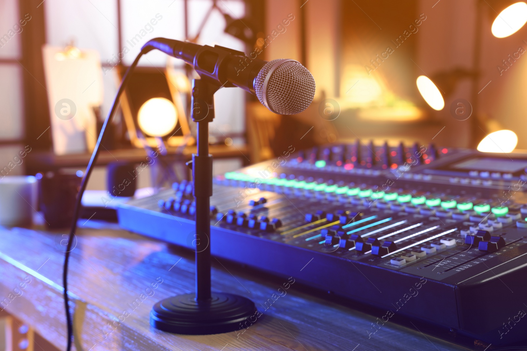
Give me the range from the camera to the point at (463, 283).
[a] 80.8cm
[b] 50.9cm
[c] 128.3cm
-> a
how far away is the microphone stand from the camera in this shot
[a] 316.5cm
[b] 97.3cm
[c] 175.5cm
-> b
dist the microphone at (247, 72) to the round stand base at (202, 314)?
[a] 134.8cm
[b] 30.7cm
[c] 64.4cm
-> b
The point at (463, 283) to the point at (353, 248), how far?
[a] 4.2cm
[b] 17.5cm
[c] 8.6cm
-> b
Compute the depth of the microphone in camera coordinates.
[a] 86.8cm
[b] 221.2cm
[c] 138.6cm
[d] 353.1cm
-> a
